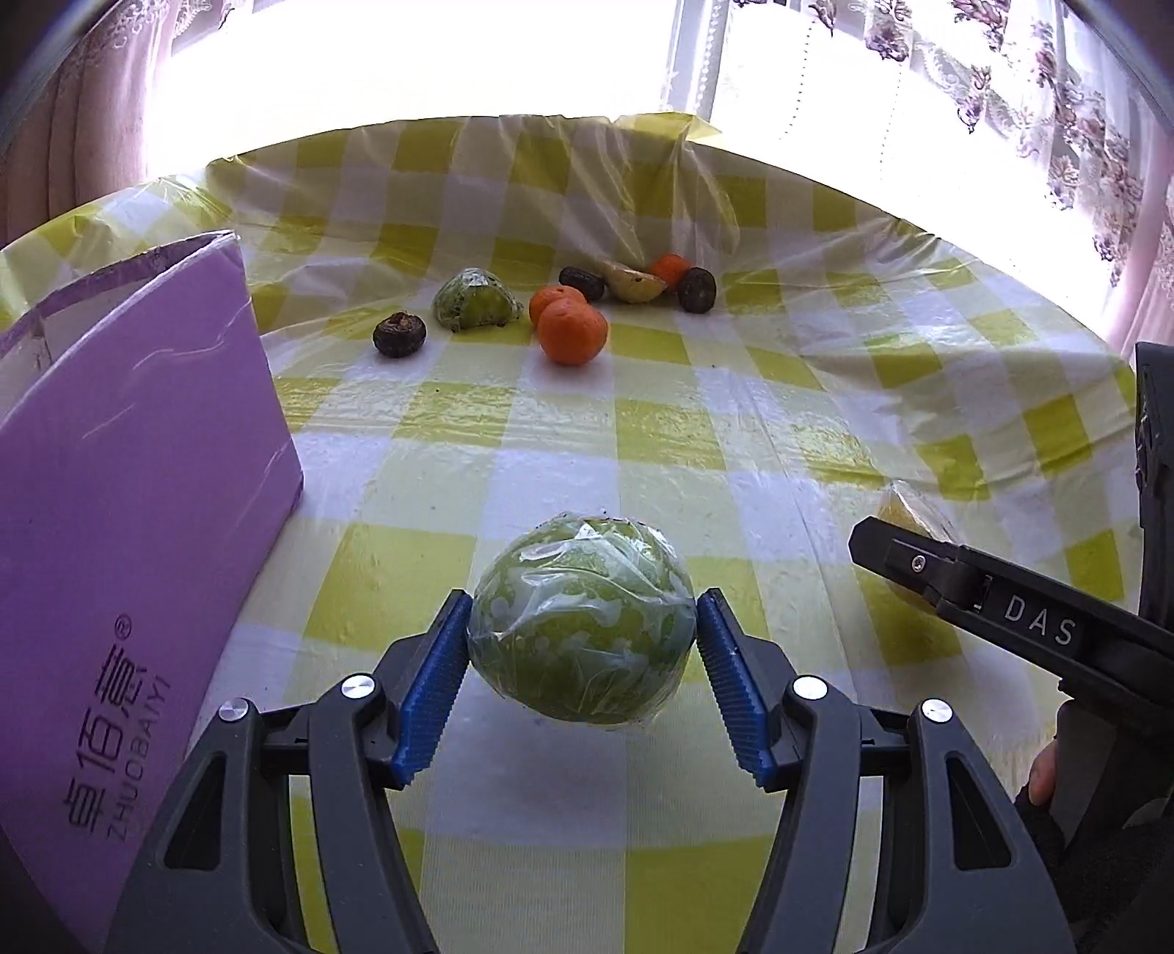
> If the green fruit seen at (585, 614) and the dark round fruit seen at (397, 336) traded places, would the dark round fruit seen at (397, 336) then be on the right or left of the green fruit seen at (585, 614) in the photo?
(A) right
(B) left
A
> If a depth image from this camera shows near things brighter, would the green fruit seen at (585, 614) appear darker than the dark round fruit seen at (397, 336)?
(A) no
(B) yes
A
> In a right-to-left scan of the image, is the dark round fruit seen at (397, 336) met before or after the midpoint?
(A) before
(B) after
B
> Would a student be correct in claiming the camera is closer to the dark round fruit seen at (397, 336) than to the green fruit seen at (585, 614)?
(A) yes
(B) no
B
